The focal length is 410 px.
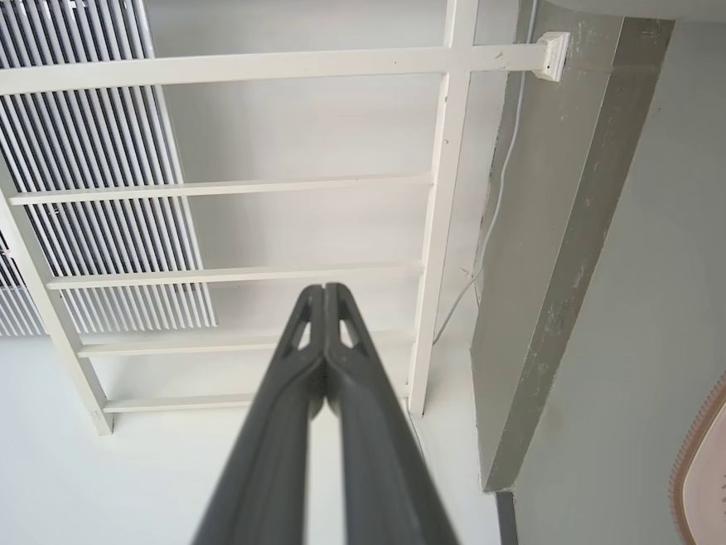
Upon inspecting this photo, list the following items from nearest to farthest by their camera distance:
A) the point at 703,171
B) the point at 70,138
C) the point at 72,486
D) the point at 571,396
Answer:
1. the point at 703,171
2. the point at 70,138
3. the point at 571,396
4. the point at 72,486

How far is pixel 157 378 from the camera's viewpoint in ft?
3.641

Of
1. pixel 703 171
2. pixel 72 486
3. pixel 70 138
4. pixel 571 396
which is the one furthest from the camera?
pixel 72 486

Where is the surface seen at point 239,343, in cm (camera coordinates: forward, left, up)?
(97.9, 30.7, -17.5)

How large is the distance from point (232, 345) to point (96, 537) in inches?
25.59

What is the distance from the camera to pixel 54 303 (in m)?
0.836

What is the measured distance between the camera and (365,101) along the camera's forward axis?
0.927 m

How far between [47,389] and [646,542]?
56.29 inches

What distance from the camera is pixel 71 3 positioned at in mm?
648

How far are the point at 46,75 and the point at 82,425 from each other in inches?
37.27

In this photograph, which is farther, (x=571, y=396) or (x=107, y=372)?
(x=107, y=372)

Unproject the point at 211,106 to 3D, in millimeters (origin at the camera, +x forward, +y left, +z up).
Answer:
(886, 346, 381)

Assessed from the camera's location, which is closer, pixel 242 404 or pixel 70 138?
pixel 70 138

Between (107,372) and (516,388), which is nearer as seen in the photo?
(516,388)

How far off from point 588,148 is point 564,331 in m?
0.354

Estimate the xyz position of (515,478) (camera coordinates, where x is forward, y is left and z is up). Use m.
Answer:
(1.096, -0.383, -0.525)

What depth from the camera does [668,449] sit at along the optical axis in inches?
24.83

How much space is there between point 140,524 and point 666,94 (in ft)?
4.646

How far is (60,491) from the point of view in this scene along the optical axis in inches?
39.70

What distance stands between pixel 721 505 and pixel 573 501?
507mm

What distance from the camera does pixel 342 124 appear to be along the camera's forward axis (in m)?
0.946

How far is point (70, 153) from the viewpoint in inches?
29.25

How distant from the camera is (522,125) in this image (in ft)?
2.725
